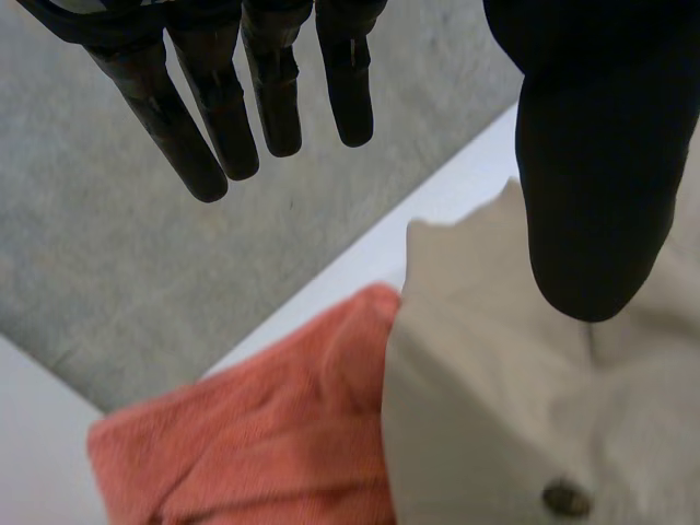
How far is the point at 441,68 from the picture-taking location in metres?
0.625

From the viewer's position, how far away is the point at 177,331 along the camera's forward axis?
0.565 meters

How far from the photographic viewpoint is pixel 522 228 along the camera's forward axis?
36.6 cm

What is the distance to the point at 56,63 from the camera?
46.1 centimetres

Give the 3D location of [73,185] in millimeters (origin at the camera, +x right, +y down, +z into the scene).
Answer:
(-319, -93, 491)

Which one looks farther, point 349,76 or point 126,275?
point 126,275

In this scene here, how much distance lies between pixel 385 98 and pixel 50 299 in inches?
19.69

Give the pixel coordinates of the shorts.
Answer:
(524, 406)

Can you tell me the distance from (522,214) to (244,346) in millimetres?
392

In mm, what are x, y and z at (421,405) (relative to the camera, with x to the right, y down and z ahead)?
(38, 74, 229)

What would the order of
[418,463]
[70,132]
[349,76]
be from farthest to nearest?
[70,132]
[418,463]
[349,76]

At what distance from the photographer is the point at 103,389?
0.548 meters

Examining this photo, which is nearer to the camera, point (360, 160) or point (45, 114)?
point (45, 114)

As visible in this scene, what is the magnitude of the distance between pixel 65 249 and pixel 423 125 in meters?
0.500

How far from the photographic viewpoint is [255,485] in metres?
0.230

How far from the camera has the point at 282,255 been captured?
0.593 meters

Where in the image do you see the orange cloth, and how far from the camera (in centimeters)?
(261, 426), 25.2 centimeters

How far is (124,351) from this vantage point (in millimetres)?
547

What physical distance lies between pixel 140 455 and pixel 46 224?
1.169 feet
